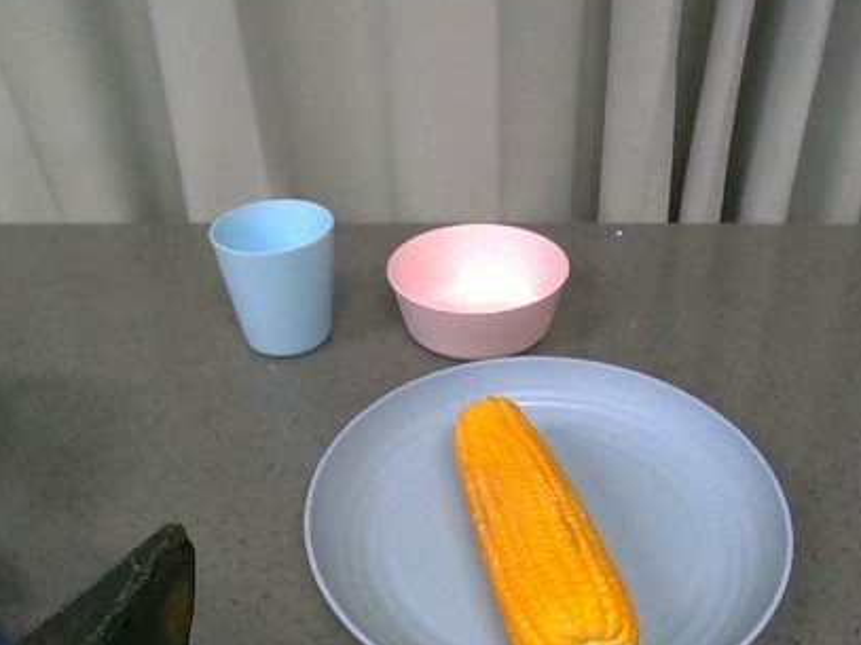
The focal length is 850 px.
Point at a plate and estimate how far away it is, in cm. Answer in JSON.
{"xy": [684, 498], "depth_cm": 43.4}
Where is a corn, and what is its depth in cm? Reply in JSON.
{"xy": [565, 607], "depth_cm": 33.1}
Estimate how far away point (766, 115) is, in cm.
67.0
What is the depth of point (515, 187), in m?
0.715
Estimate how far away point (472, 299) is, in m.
0.612
